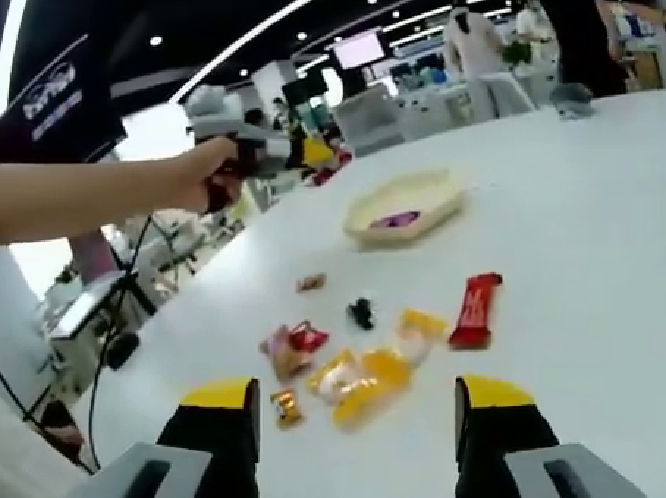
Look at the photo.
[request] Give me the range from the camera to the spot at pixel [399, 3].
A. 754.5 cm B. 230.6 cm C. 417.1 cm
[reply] C
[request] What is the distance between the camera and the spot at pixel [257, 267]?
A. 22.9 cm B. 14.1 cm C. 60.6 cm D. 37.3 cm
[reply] C
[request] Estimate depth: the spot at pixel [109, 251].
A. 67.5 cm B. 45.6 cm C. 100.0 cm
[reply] A
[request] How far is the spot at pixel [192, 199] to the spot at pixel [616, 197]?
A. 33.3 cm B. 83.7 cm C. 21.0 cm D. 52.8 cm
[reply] D
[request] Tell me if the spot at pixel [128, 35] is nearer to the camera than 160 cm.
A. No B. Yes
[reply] A
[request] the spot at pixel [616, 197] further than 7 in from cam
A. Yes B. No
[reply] A
